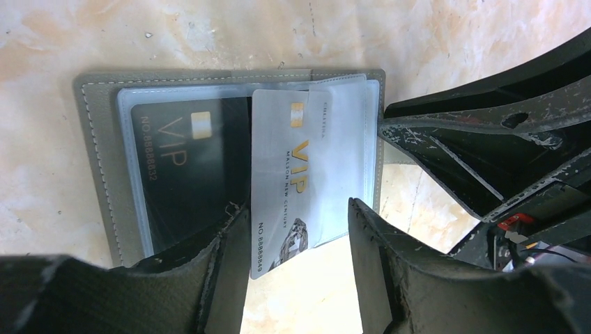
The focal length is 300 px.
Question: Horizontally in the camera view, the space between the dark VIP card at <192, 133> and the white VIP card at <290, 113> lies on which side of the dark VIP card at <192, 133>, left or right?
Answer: right

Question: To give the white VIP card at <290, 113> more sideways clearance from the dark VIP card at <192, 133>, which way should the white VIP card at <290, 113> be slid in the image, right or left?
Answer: right

